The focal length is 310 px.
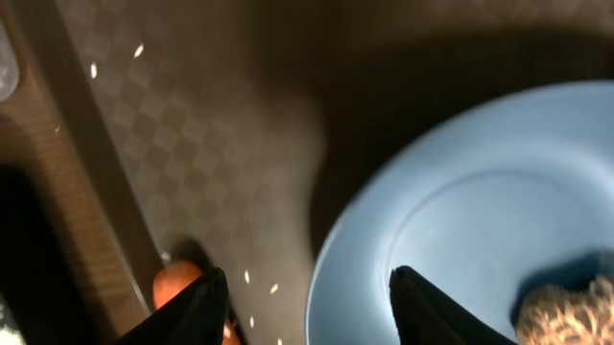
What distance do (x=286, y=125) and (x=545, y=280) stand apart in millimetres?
163

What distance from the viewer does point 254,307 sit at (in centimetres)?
18.8

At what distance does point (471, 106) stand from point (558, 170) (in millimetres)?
52

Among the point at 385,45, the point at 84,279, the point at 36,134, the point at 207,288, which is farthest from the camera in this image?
the point at 84,279

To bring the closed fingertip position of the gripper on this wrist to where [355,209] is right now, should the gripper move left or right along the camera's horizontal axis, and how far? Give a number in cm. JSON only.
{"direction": "right", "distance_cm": 1.8}

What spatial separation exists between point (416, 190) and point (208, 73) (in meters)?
0.118

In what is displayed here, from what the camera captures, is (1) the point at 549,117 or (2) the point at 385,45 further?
(2) the point at 385,45

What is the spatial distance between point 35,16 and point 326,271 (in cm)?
18.7

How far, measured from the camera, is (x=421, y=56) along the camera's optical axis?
0.147 m

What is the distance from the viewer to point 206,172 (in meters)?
0.169

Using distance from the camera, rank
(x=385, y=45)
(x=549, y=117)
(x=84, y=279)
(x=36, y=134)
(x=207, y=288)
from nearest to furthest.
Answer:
(x=207, y=288), (x=549, y=117), (x=385, y=45), (x=36, y=134), (x=84, y=279)

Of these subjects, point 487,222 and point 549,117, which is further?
point 487,222

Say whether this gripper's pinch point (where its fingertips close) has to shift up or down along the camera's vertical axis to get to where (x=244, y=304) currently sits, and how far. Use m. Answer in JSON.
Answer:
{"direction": "down", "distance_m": 0.046}

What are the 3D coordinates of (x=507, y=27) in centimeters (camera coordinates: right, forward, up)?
(9.0, 14.1, 6.7)

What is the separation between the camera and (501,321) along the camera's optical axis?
0.175m

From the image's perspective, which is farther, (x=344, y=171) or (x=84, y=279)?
(x=84, y=279)

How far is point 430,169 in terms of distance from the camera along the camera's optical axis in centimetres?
14.6

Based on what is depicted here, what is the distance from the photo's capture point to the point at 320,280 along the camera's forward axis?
0.410ft

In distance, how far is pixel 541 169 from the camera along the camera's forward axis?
15.0 centimetres

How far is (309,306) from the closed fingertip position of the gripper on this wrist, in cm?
3.6

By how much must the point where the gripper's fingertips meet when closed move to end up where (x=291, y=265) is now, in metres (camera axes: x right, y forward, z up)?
(-0.010, 0.084, -0.020)

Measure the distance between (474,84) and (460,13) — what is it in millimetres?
33

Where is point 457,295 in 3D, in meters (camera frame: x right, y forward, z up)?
(0.083, 0.174, -0.069)

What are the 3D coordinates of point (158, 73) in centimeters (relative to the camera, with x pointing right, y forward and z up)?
(-7.6, 15.7, 5.1)

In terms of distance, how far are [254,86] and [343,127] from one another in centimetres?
4.9

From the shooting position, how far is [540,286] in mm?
169

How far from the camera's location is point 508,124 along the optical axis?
0.122m
